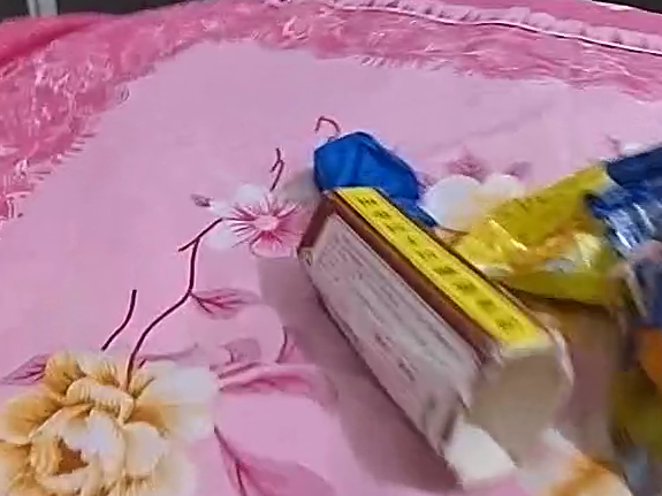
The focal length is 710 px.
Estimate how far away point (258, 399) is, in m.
0.26
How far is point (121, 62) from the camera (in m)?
0.48
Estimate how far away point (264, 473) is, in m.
0.23
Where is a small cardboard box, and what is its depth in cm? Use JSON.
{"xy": [462, 358], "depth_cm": 20.5}
